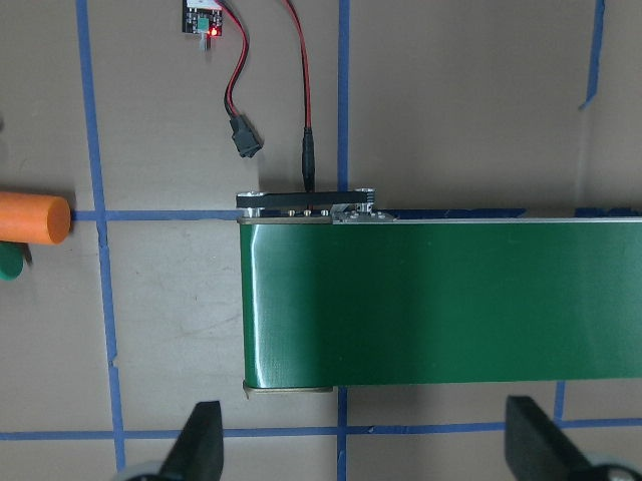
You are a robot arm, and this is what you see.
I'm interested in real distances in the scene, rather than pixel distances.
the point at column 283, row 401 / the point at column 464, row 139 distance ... 33.2 cm
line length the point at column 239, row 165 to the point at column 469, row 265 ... 23.6 cm
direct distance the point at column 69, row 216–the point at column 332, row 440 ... 35.9 cm
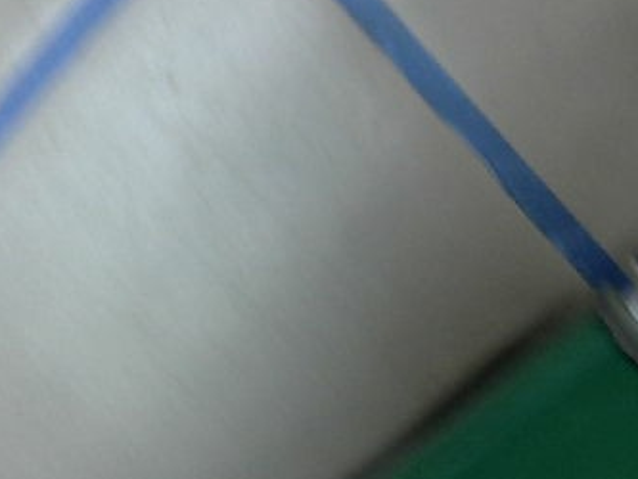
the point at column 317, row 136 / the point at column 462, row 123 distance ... 4.3 cm
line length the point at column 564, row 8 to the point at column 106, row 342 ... 17.9 cm
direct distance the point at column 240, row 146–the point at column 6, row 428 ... 13.8 cm
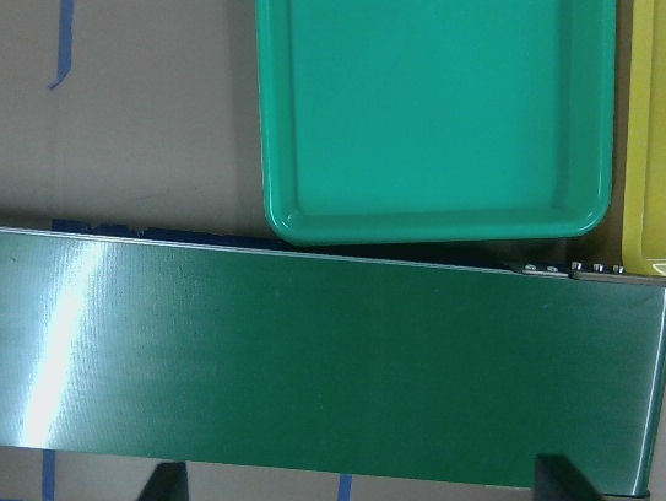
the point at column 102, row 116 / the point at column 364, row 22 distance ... 20.9 cm
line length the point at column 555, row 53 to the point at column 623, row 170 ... 10.0 cm
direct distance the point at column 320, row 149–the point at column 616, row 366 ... 25.8 cm
